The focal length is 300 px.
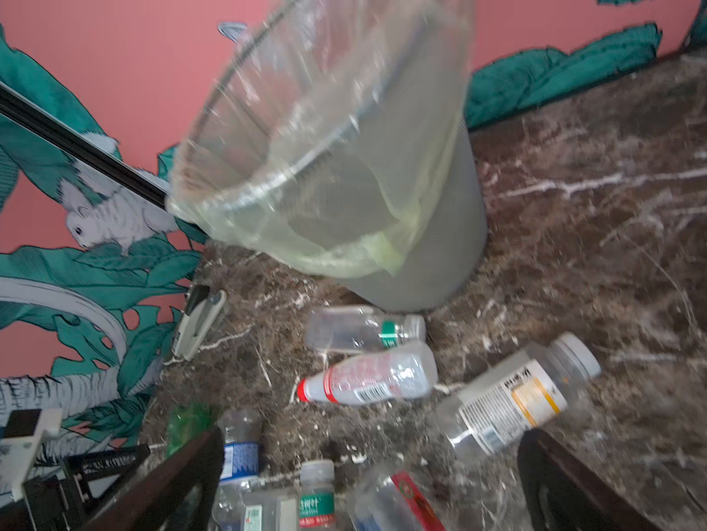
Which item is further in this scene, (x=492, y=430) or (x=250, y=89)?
(x=250, y=89)

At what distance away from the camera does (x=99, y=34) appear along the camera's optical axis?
0.50 m

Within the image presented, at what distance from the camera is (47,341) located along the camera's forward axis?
60.0 cm

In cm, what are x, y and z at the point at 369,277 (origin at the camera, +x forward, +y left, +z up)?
(31.5, -1.8, -1.3)

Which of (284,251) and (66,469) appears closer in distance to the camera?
(284,251)

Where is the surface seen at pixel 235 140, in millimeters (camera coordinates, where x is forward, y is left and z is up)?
(337, 128, 127)

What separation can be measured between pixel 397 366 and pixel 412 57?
0.866 feet

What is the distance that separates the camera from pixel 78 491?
0.31 meters

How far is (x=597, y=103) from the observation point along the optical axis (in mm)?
386

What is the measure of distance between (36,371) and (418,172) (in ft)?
2.56

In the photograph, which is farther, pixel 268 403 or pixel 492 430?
pixel 268 403

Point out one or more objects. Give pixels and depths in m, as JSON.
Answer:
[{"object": "white-capped bottle", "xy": [517, 395], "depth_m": 0.255}]

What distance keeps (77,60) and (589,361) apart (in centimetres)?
83.5

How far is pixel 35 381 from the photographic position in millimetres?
577

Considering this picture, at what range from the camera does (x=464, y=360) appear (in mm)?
346

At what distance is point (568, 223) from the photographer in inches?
13.57

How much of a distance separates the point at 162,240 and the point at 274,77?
2.063ft

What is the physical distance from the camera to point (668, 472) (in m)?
0.22
